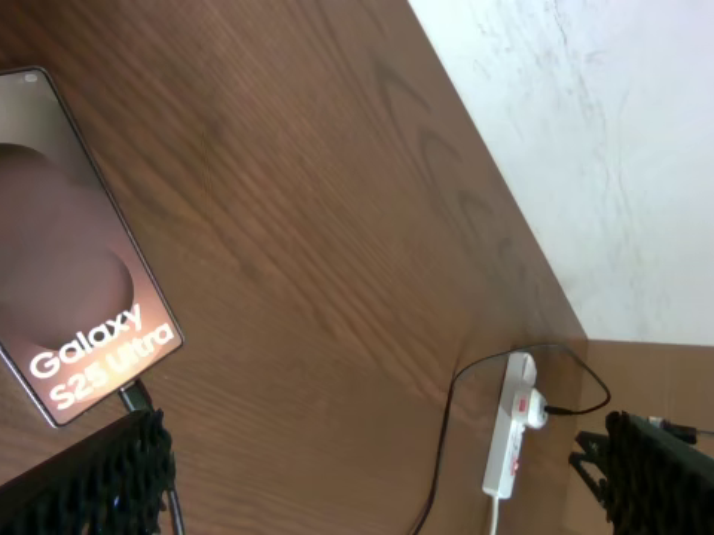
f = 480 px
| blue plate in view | No |
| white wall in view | Yes |
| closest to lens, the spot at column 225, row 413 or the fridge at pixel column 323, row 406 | Not in this picture |
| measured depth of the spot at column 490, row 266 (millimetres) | 666 |
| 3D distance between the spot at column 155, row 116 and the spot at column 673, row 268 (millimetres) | 805 |
